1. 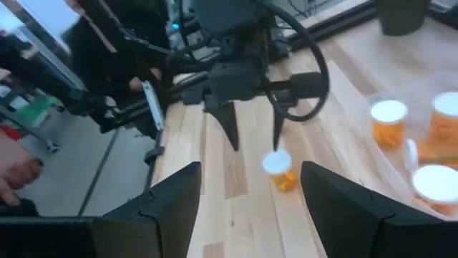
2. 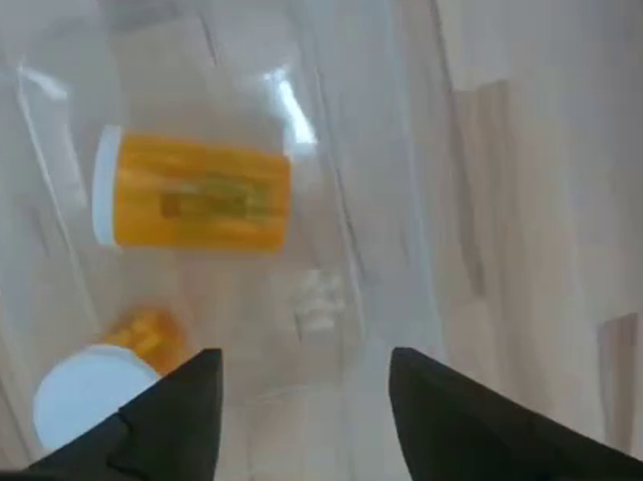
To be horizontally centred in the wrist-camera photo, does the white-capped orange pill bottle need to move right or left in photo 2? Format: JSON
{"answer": "right"}
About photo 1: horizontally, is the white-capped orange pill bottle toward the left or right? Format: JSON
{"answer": "right"}
